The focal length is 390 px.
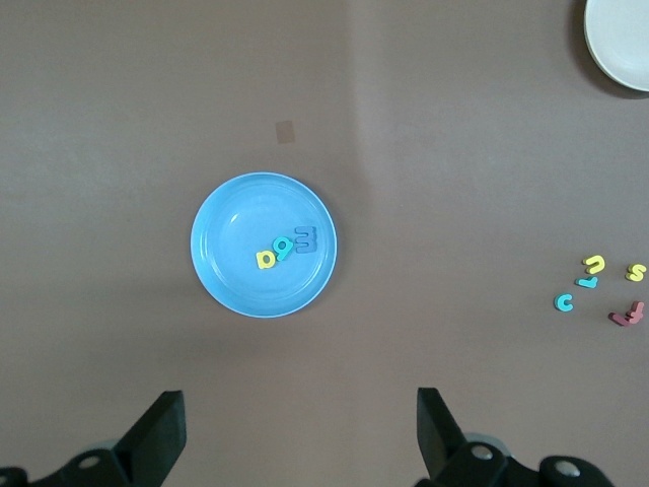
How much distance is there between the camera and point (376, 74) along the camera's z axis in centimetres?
53.0

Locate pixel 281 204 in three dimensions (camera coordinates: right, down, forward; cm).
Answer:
(-6.4, -6.0, 54.5)

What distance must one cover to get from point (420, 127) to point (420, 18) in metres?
0.143

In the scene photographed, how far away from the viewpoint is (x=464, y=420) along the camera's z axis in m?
0.581

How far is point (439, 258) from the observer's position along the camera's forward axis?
556 millimetres

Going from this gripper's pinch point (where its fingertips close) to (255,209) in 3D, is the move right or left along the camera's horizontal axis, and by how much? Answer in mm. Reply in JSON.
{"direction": "left", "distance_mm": 90}

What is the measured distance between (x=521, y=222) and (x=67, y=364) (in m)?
0.690

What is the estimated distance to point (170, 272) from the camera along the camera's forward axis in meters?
0.560

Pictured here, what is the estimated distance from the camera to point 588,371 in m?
0.572

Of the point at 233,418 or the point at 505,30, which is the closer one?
the point at 505,30

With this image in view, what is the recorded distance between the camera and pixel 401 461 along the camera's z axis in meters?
0.589

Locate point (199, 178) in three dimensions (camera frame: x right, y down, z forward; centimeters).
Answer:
(-17.9, -9.7, 54.6)

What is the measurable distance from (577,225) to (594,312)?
0.130 m

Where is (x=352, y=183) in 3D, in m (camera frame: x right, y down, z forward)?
(0.034, -0.090, 0.546)

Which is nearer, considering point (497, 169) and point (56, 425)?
point (497, 169)

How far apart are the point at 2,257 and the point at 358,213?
0.513 meters

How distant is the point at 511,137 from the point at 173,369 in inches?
22.99

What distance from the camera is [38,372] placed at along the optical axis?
57.7cm

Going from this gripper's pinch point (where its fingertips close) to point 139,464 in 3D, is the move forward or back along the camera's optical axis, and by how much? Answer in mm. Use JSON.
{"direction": "back", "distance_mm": 49}

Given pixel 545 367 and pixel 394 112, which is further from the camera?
pixel 545 367

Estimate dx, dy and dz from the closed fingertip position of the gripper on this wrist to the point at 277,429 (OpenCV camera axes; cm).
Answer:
(-6.5, 20.9, 42.0)

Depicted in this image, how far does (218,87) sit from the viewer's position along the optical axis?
53.3 cm

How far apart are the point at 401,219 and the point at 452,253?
8.8 cm

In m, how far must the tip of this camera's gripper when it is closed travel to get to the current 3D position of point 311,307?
0.401

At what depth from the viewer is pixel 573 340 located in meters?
0.567
